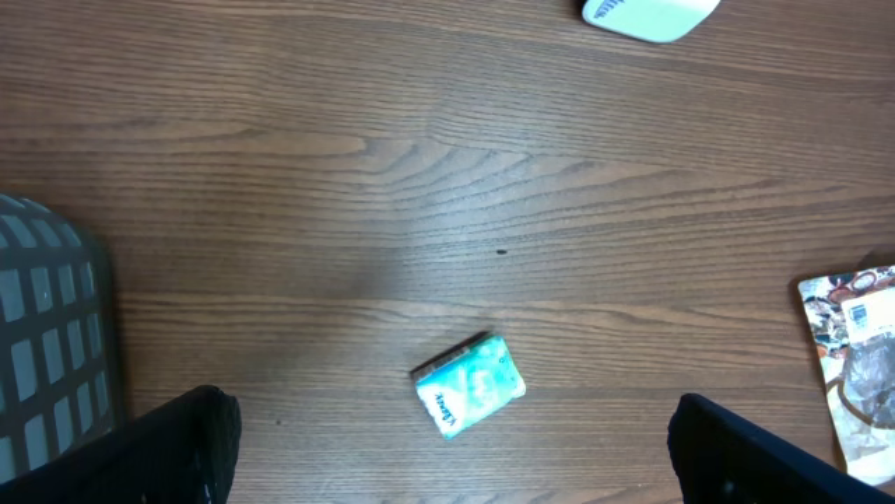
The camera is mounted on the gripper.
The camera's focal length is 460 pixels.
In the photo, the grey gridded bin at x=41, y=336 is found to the left of the gripper.
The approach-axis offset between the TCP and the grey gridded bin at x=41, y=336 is 11 cm.
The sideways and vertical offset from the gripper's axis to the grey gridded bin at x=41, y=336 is 20 cm to the left and 6 cm down.
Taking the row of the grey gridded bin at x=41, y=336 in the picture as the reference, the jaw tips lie below it.
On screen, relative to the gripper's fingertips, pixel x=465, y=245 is higher.
